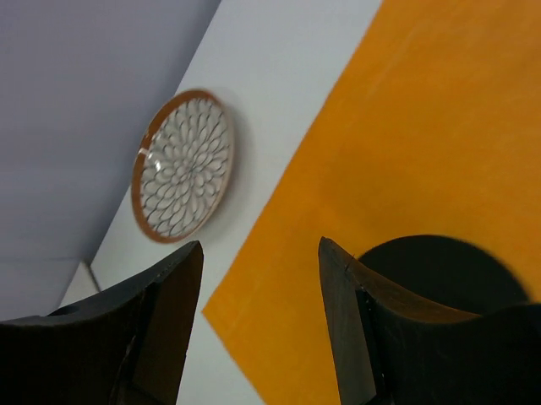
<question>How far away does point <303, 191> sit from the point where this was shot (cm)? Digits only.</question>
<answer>33.3</answer>
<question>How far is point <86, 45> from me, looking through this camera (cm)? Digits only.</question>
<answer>44.8</answer>
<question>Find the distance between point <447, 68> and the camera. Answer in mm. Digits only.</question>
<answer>270</answer>
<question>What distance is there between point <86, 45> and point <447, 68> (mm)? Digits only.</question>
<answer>445</answer>
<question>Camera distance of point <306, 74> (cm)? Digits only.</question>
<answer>36.2</answer>
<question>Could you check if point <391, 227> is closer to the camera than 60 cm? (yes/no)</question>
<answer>Yes</answer>
